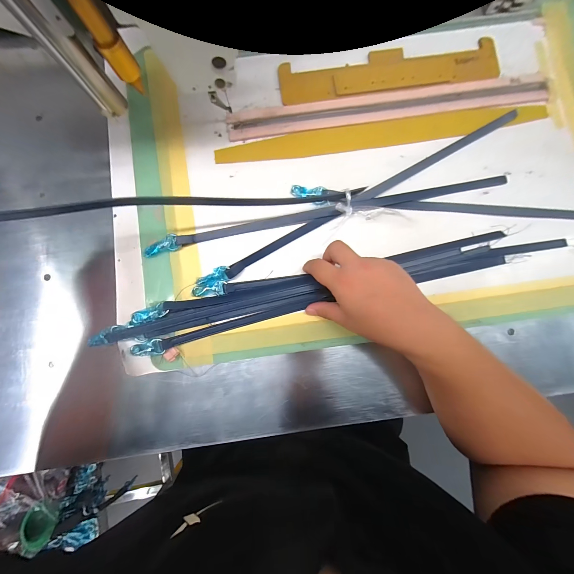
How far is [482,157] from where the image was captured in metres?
0.356

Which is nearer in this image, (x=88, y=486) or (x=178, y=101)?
(x=178, y=101)

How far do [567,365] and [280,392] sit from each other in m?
0.390

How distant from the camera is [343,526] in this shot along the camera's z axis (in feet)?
0.659

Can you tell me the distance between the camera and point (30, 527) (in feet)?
1.544

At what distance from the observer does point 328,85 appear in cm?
35.9

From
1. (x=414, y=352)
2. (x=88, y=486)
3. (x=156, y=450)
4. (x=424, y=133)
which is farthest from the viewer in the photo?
(x=88, y=486)

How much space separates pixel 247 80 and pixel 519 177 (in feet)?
1.389

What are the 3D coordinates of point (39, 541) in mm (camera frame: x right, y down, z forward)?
(-485, 500, 480)

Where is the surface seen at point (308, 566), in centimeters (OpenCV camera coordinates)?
(1.6, 19.9, 17.5)

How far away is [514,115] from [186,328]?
1.821 feet

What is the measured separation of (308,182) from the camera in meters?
0.349

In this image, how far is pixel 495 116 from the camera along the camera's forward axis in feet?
1.148

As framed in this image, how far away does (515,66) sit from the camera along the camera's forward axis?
1.194ft

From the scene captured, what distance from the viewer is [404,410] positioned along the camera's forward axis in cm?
32.9

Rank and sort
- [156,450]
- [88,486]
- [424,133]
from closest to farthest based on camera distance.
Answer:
[156,450], [424,133], [88,486]

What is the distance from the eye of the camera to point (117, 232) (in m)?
0.346

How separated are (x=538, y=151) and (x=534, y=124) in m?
0.040

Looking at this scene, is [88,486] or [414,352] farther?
[88,486]

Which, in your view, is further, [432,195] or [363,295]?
[432,195]

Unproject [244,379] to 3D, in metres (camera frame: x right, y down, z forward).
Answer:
(-0.058, 0.126, 0.332)

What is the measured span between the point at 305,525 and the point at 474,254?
361 millimetres

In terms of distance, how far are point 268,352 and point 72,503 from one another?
2.045ft
